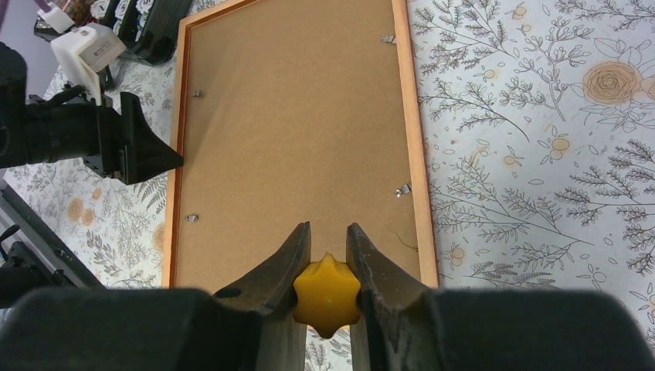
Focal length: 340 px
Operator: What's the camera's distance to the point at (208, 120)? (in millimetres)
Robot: 453
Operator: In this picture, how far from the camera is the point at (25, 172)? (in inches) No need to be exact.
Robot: 25
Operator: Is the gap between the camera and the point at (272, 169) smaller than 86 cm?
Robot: yes
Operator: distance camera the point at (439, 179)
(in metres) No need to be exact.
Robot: 0.33
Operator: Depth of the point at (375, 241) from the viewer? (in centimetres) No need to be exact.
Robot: 33
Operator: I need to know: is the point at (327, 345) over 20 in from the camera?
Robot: no
